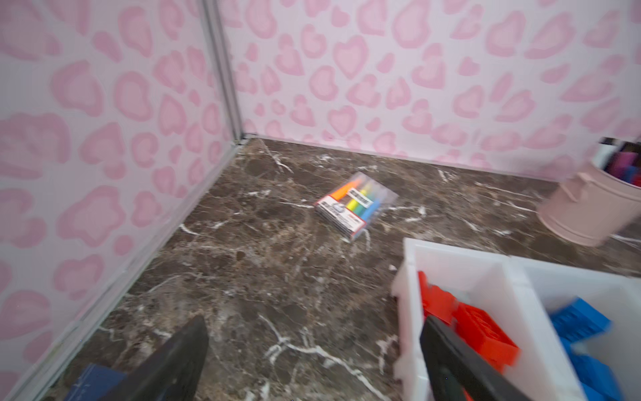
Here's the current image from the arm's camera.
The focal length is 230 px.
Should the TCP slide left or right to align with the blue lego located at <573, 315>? right
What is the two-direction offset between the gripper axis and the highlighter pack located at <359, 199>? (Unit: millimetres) 93 mm right and 101 mm down
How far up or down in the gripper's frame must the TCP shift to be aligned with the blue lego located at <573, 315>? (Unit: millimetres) 139 mm down
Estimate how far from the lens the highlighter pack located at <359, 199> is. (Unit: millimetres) about 422 mm
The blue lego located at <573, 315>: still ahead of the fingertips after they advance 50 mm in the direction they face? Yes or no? yes
